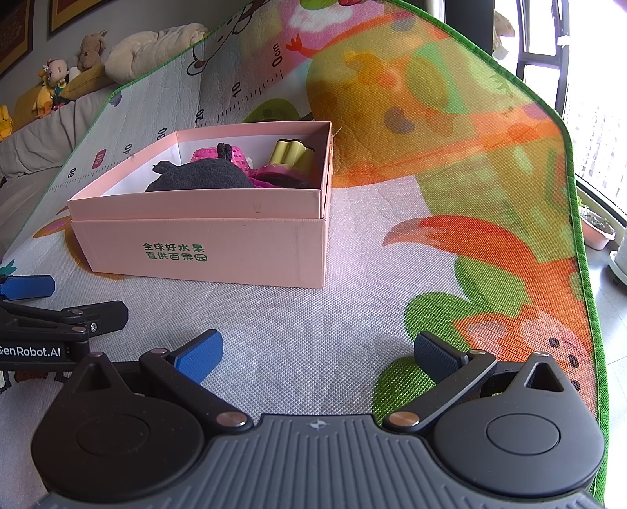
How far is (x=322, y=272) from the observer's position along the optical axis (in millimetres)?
178

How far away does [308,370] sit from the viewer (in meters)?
0.141

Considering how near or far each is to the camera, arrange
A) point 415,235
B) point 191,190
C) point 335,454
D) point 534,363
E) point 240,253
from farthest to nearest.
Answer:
1. point 415,235
2. point 240,253
3. point 191,190
4. point 534,363
5. point 335,454

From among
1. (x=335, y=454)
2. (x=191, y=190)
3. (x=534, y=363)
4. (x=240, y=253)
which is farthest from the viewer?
(x=240, y=253)

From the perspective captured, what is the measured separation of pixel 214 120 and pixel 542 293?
0.543m

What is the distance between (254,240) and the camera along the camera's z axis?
16.6 cm

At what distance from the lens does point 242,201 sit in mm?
154

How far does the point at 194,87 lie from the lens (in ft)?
1.661

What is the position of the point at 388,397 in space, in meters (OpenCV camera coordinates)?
(0.034, 0.065, 0.128)

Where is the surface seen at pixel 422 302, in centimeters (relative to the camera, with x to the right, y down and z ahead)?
(6.8, 2.5, 17.9)

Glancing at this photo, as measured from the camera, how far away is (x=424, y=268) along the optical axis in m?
0.207

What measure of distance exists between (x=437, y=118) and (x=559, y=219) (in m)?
0.182

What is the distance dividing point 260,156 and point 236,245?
16.8 cm

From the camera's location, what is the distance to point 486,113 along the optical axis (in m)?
0.276

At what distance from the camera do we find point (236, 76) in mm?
436

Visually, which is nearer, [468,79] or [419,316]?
[419,316]

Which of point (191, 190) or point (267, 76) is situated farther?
point (267, 76)

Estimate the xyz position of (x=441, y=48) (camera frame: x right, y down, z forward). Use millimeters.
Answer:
(158, -274, 272)

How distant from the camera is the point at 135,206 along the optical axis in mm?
157

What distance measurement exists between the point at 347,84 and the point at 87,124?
3.952ft

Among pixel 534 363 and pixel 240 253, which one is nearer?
pixel 534 363

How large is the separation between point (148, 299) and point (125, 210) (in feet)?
0.205

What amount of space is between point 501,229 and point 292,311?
20.8 centimetres
